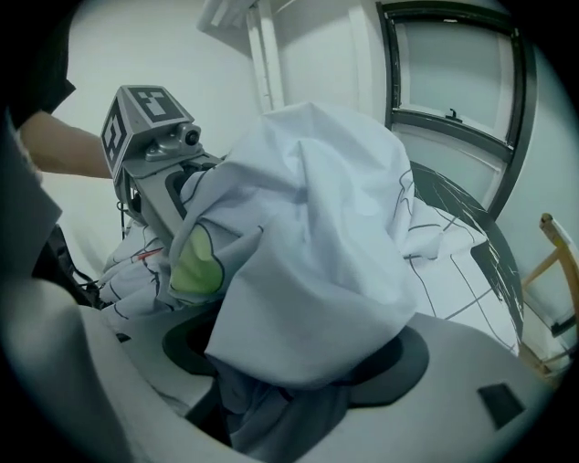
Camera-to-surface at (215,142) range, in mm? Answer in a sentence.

The distance from the camera to the surface at (215,142) is 1017 millimeters.

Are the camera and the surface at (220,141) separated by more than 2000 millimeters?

No.

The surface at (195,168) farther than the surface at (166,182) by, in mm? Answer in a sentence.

Measured from the camera, the surface at (195,168) sits behind the surface at (166,182) by 41 millimeters.

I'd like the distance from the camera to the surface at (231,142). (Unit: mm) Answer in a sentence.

The distance between the lens and the surface at (231,142) is 1109 millimeters.

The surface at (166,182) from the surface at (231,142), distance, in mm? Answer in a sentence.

Between the surface at (166,182) and the surface at (231,142), the distance is 1347 millimeters.

